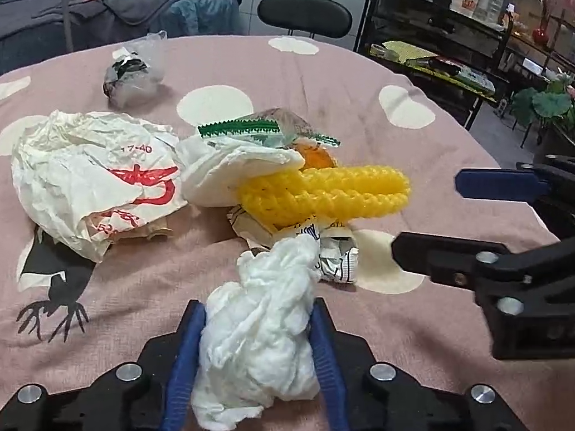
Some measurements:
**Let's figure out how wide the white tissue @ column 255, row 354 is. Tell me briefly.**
Roughly 3.4 centimetres.

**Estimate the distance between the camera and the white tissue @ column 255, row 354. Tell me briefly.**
Approximately 10.2 centimetres.

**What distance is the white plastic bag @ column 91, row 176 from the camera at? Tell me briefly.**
Approximately 17.5 centimetres.

